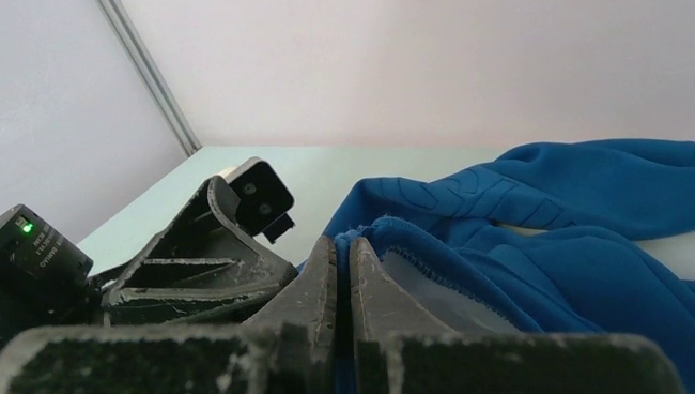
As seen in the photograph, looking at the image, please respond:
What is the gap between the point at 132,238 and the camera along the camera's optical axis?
769mm

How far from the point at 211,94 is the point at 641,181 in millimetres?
754

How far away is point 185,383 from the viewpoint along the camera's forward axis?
0.032 meters

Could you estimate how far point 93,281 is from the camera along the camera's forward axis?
276mm

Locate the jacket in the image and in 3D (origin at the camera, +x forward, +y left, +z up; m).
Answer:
[584, 255], at (0.327, -0.169, -0.042)

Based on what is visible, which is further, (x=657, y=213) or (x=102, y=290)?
(x=657, y=213)

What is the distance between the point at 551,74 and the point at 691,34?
0.136m

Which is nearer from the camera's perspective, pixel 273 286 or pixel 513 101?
pixel 273 286

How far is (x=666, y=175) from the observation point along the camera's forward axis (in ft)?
1.378

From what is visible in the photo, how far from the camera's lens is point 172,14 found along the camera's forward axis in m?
0.828

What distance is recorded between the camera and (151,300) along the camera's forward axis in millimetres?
186

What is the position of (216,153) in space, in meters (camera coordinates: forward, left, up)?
(0.958, 0.273, 0.090)

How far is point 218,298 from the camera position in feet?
0.580

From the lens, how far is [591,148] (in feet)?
1.572

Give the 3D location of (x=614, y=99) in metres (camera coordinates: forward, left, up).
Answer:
(0.520, -0.304, 0.111)

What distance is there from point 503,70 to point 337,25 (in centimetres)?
24.3

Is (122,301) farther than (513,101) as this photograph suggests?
No

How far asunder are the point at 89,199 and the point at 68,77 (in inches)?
9.34
